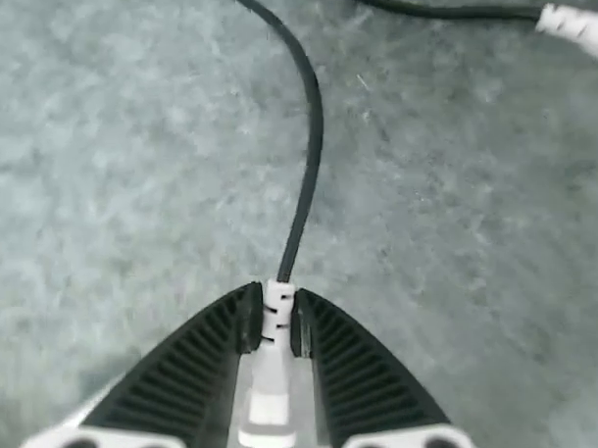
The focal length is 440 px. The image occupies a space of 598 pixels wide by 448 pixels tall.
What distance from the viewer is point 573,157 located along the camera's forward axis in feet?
0.525

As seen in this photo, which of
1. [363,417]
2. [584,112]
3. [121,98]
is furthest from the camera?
[121,98]

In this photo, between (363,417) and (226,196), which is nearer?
(363,417)

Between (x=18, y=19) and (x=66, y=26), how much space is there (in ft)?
0.069

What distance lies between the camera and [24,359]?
8.39 inches

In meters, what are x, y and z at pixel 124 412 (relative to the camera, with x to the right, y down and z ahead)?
(-0.033, 0.035, 0.083)

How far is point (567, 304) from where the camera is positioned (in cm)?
17.2

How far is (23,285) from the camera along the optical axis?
0.204 metres

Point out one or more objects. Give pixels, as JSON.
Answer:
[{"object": "black cord", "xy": [312, 141]}, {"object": "white plug", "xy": [267, 390]}]

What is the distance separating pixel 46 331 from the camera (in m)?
0.208

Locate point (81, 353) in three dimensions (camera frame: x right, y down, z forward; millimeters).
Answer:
(-101, 60, 208)

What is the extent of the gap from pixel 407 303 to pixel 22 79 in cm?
18.2

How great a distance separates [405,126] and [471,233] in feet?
0.160

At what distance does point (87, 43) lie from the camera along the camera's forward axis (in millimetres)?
177

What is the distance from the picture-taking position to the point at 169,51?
0.566 ft

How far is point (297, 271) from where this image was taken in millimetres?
184

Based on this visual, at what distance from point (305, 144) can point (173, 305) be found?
0.092 meters

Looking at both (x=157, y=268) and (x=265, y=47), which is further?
(x=157, y=268)
